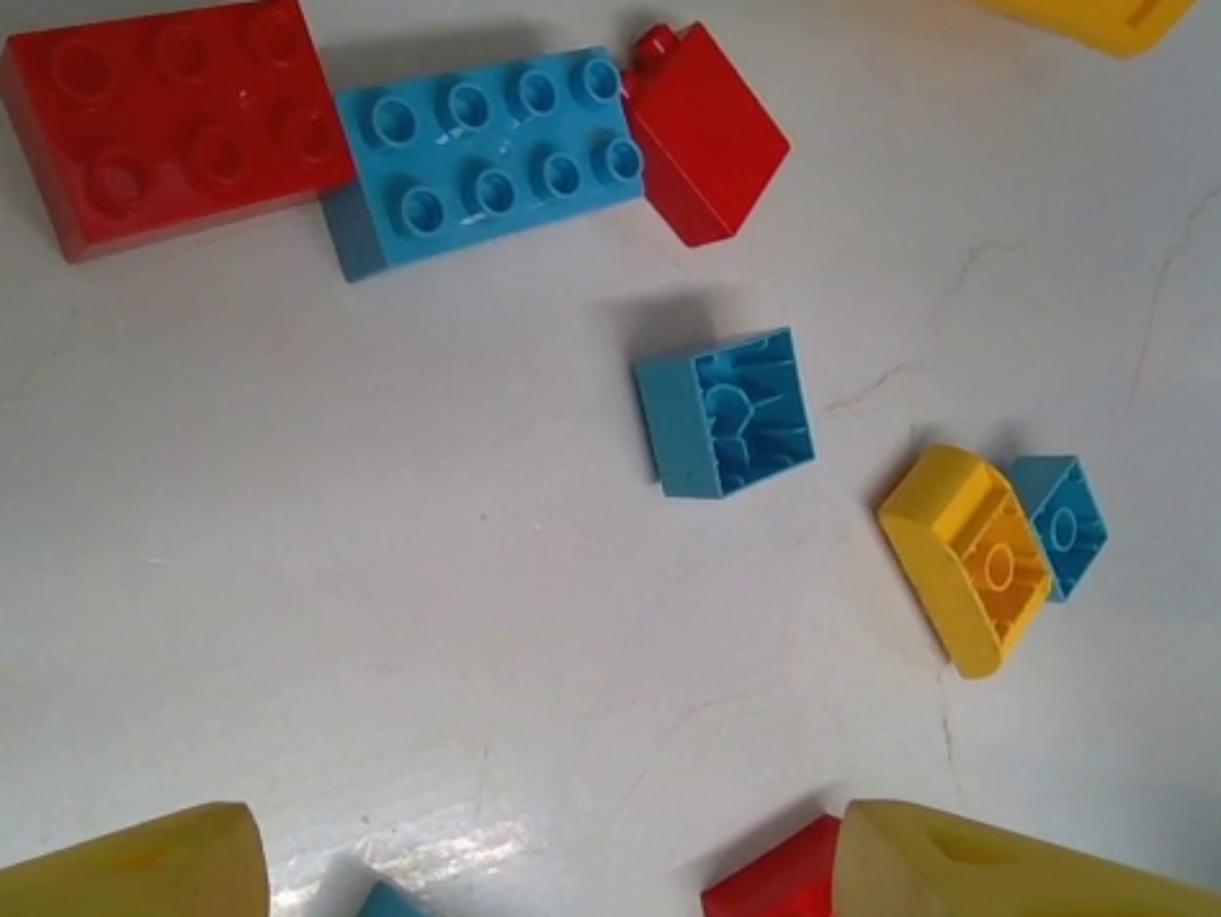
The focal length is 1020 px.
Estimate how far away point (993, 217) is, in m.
0.313
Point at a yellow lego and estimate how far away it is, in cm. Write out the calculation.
Location: (956, 529)
Edges: (920, 458), (1017, 643)
Span in pixels = √((1017 - 920)² + (643 - 458)²) = 209 px
Real span ≈ 5.9 cm
Depth = focal length × real span / span in pixels = 1020 × 5.9 / 209 = 28.8 cm
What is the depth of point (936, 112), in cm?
29.7
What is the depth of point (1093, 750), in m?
0.347
